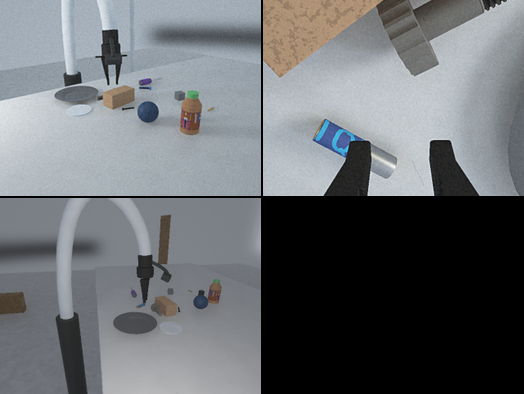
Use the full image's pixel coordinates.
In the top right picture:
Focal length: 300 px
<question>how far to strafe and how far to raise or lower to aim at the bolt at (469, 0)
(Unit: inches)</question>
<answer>right by 1.1, up by 2.4</answer>
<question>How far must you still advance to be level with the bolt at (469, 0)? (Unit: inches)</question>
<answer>0.8</answer>
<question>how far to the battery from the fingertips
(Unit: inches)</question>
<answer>1.9</answer>
